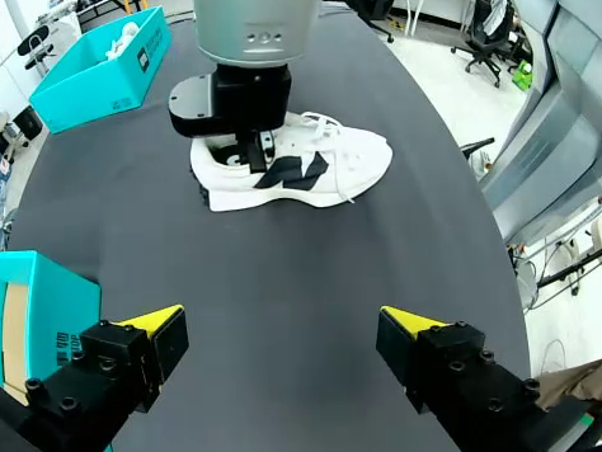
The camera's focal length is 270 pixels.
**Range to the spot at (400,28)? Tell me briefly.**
The camera is separated from the spot at (400,28) by 2.361 m.

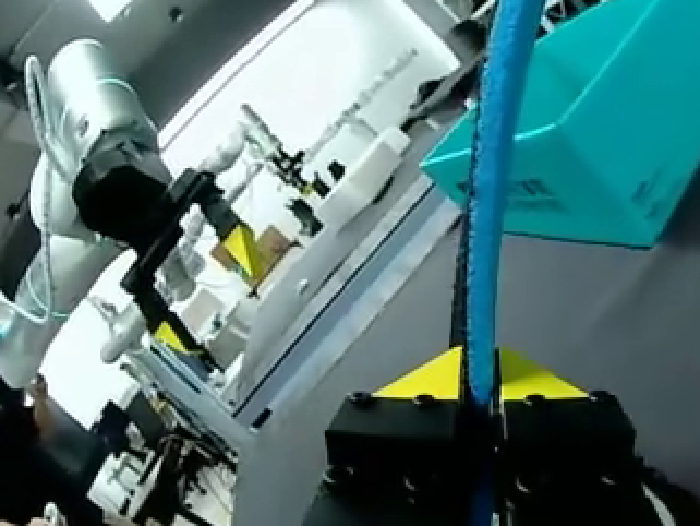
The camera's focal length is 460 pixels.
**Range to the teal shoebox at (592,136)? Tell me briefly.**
The camera is separated from the teal shoebox at (592,136) by 0.293 m.

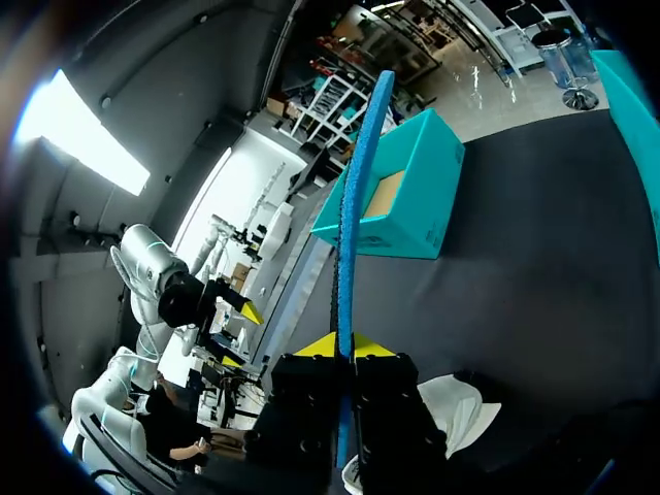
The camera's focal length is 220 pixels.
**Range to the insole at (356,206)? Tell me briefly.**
The camera is separated from the insole at (356,206) by 0.080 m.

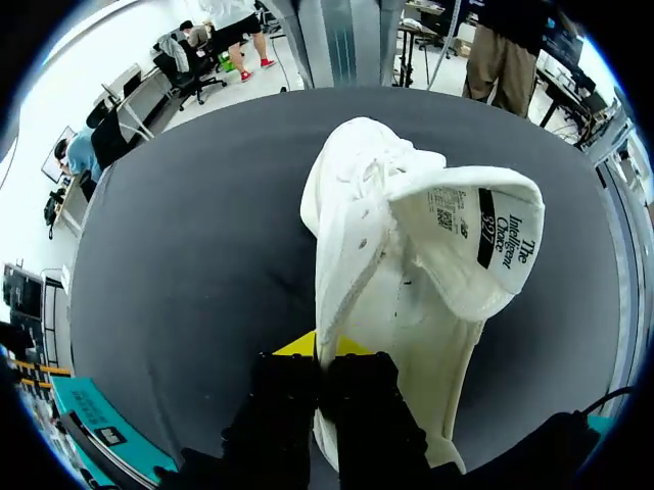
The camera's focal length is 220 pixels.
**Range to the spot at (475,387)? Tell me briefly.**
The camera is separated from the spot at (475,387) by 0.145 m.

